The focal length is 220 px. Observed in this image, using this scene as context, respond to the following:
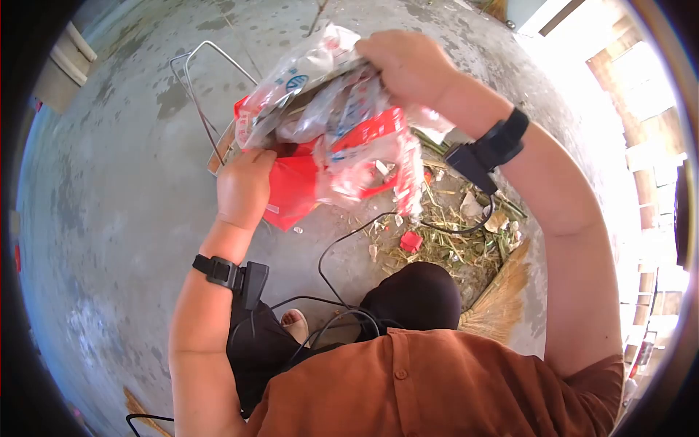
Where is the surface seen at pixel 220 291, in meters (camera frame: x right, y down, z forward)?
(-0.165, 0.095, 0.239)

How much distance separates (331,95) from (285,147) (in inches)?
7.86

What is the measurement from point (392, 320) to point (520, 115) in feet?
1.17

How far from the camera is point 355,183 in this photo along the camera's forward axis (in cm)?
39.7

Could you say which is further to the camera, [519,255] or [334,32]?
[519,255]

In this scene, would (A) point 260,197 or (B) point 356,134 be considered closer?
(B) point 356,134

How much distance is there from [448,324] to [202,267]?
1.391 ft

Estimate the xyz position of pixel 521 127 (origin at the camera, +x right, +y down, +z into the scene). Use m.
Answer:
(0.167, -0.087, 0.159)

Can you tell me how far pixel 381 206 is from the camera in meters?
0.77

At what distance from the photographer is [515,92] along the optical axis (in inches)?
38.86

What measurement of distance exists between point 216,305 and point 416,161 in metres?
0.31

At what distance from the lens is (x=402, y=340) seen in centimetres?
23.6

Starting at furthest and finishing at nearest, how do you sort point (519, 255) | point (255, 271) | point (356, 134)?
point (519, 255) → point (255, 271) → point (356, 134)

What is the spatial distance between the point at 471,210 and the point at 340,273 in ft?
1.93

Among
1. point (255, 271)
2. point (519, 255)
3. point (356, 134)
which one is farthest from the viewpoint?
point (519, 255)

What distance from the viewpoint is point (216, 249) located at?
0.832ft

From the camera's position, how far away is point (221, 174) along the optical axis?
271mm

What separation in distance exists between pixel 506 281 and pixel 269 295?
0.97m

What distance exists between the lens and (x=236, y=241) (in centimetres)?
27.7

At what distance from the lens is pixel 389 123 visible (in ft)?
0.81

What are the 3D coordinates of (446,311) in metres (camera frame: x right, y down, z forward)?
(0.173, 0.171, 0.353)

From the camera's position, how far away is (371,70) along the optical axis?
0.752ft

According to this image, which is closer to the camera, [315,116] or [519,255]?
[315,116]
